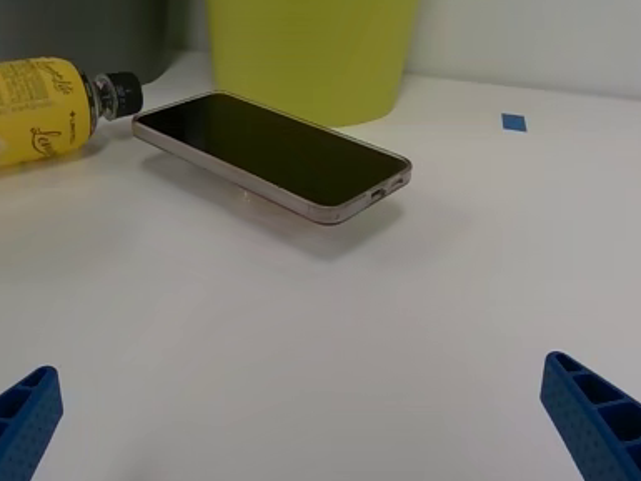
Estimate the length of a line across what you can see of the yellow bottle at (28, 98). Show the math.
Physical span: about 6.2 cm
Opposite edges: (23, 61), (36, 158)
Apparent span = sqrt((36 - 23)^2 + (158 - 61)^2) = 98 px
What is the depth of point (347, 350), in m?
0.285
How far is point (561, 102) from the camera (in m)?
0.608
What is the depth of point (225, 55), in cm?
52.0
